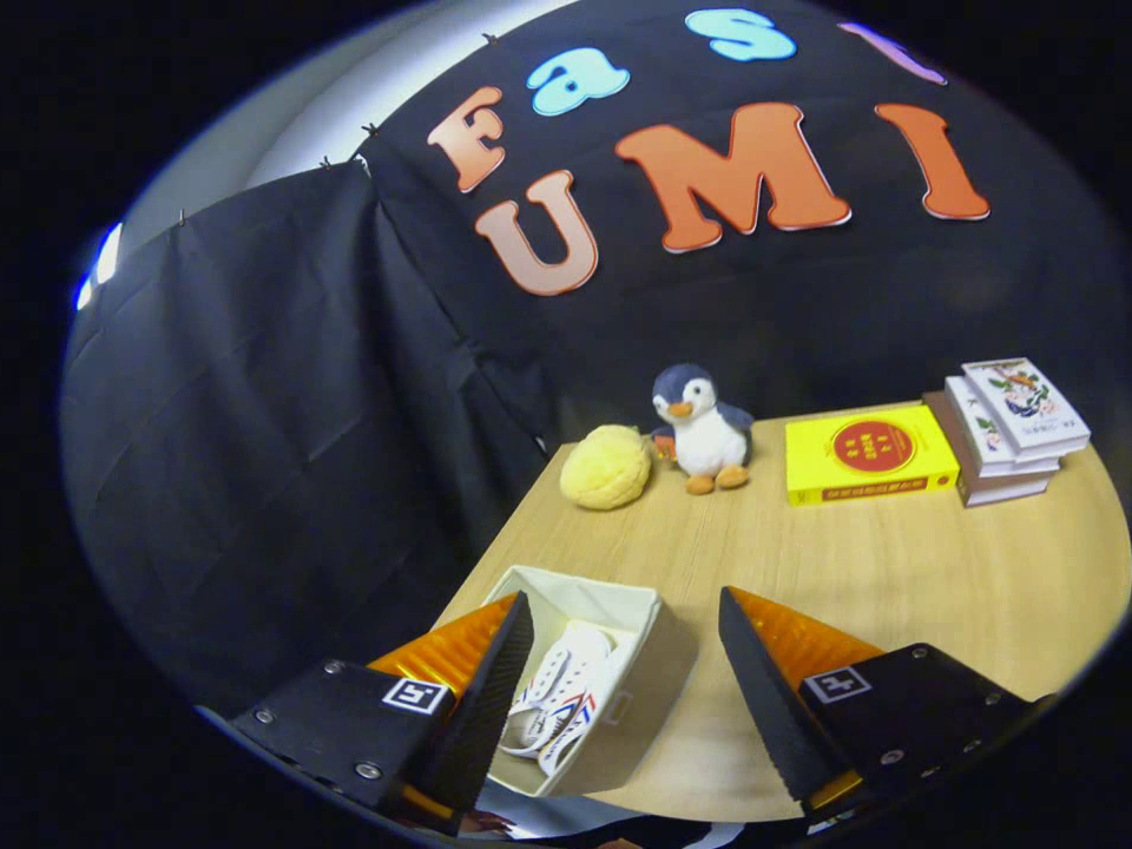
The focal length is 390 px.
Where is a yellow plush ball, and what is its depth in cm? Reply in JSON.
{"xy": [607, 467], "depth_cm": 63.1}
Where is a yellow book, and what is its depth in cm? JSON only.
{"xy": [864, 455], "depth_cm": 47.8}
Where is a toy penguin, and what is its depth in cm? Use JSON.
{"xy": [706, 422], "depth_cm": 58.5}
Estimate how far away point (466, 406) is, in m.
1.04
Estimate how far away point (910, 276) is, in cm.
46.8
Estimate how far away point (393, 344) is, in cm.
90.0
